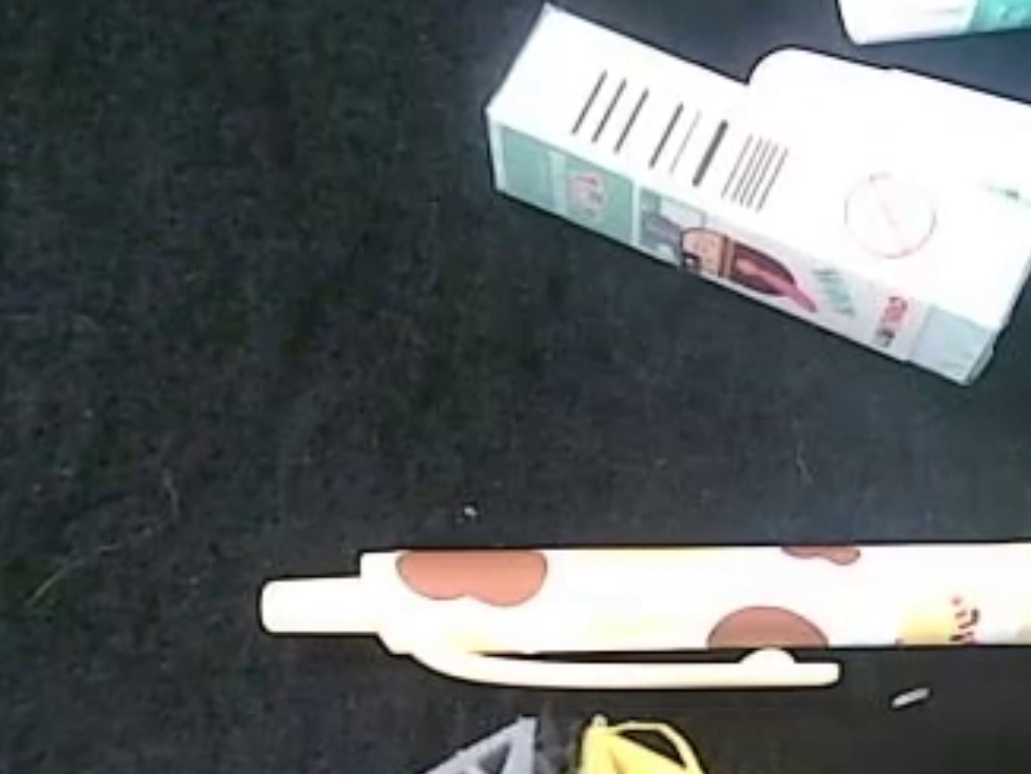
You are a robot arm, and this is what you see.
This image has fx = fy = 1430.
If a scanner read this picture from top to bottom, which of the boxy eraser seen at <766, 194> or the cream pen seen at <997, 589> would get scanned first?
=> The boxy eraser.
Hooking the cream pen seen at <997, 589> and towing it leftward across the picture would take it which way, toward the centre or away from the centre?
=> Toward the centre.
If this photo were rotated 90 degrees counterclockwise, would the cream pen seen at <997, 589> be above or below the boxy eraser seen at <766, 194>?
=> Above.
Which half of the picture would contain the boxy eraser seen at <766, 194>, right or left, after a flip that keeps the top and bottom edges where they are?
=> Left.
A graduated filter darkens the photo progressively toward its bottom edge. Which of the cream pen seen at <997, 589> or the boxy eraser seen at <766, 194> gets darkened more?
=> The cream pen.
